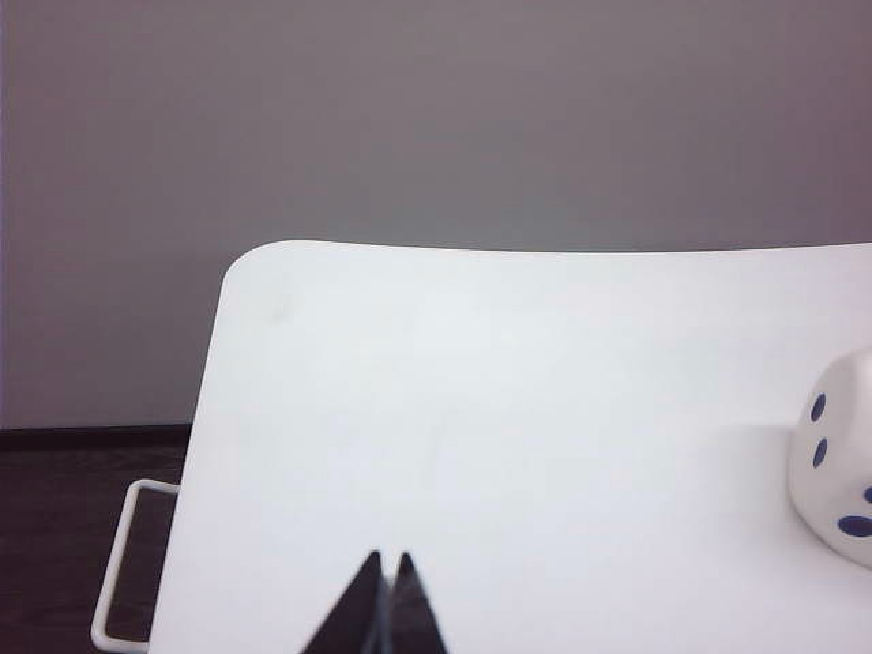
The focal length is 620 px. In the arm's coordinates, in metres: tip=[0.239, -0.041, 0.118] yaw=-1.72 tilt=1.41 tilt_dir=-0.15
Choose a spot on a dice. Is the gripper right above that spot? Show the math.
Dice: at (831, 446)
Spot straight below the gripper: below the image
Offset right in the image ≈ 0.191 m
Offset up in the image ≈ 0.145 m
Image right, in the arm's axes = (cos(yaw), sin(yaw)) = (cos(-1.72), sin(-1.72)) = (-0.149, -0.989)
Image up, in the arm's axes = (-sin(yaw), cos(yaw)) = (0.989, -0.149)
Move = offset right * image right + offset up * image up = 0.191 * (-0.149, -0.989) + 0.145 * (0.989, -0.149) = (0.115, -0.211) m
Target = tip + move = (0.239, -0.041) + (0.115, -0.211) = (0.354, -0.252) m
Length of the move = sqrt(0.115^2 + (-0.211)^2) = 0.240 m
Lined up (within 0.02 m)? 0.240 >= 0.02, so no
